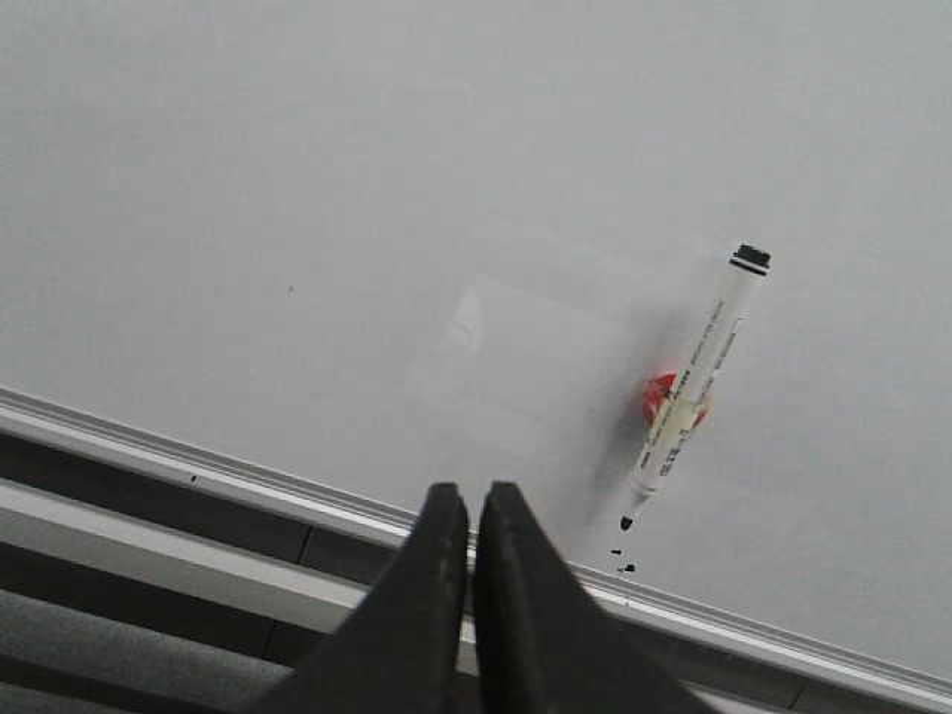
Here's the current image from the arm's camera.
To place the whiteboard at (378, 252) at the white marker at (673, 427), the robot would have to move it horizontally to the right in the image.
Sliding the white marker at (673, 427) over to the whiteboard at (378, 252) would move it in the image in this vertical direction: up.
